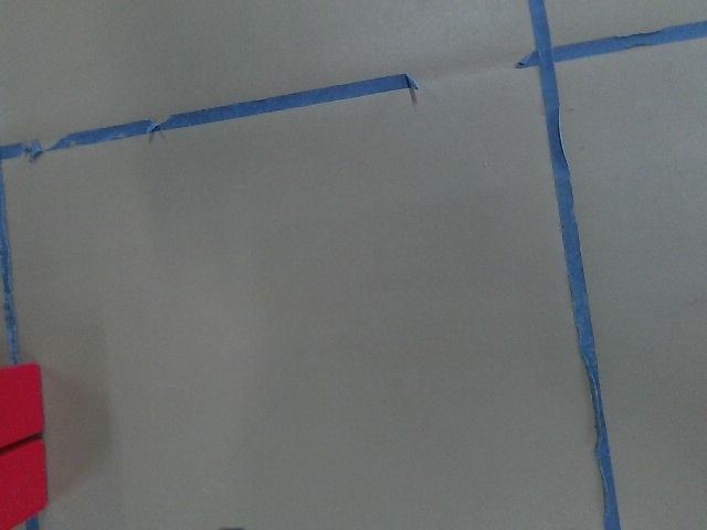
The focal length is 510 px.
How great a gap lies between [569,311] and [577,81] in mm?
150

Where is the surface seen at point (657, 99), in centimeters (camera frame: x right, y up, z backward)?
(19.4, 10.5, -32.7)

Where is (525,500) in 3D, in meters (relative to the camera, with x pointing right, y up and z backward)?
(0.110, -0.153, -0.329)

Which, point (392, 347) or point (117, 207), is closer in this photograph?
point (392, 347)

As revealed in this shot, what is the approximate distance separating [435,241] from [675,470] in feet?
0.68

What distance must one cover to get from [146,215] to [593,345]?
0.32 metres

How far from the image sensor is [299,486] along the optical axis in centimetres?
34.5

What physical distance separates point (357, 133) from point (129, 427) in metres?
0.26

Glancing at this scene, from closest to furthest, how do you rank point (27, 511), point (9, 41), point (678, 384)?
point (678, 384) → point (27, 511) → point (9, 41)

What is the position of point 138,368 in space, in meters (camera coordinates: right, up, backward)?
(-0.153, -0.074, -0.361)

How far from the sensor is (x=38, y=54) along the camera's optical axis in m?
0.38

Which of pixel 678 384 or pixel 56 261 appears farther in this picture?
pixel 56 261

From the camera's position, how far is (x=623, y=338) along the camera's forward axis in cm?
32.5

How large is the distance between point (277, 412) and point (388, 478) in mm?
86

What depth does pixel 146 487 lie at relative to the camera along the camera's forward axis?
14.08 inches

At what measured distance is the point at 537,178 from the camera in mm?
334

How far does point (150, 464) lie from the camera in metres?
0.36

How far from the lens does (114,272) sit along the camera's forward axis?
36.5cm

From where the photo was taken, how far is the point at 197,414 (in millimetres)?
355

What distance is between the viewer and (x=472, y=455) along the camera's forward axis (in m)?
0.33

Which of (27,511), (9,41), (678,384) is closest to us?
(678,384)

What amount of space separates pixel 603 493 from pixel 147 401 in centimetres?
31.0

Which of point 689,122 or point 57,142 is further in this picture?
point 57,142
